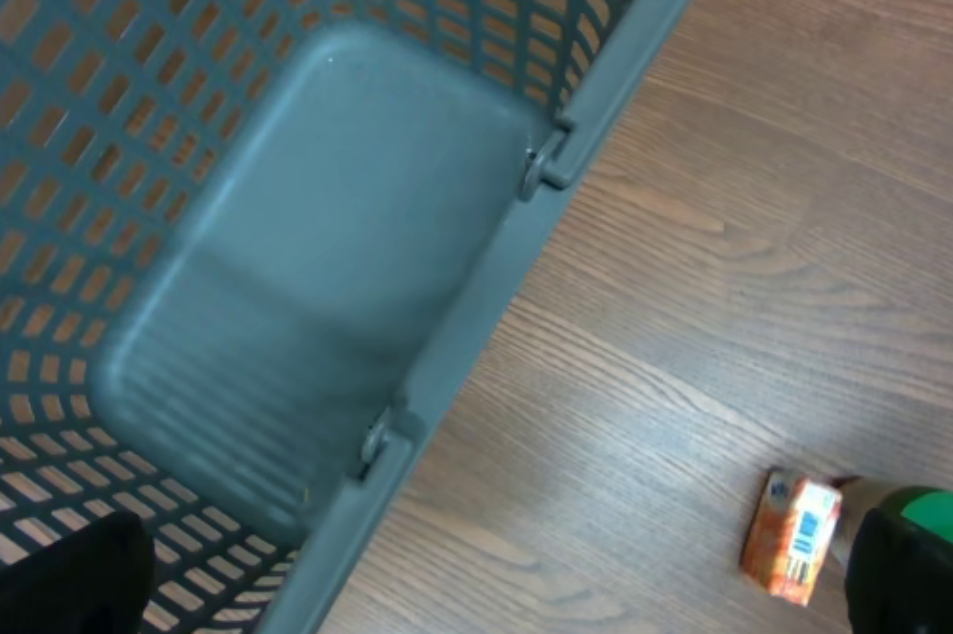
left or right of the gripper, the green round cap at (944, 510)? Right
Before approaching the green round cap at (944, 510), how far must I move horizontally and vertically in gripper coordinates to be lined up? 26.2 cm to the right; 17.4 cm down
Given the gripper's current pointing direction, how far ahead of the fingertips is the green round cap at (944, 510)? 19.7 cm
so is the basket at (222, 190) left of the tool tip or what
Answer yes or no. Yes
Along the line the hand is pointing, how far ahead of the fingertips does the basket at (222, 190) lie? 39.8 cm
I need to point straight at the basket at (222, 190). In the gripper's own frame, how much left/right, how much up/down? 19.9 cm to the left; 4.0 cm down
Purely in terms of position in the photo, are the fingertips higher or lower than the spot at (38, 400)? Lower
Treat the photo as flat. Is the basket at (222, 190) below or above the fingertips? Above
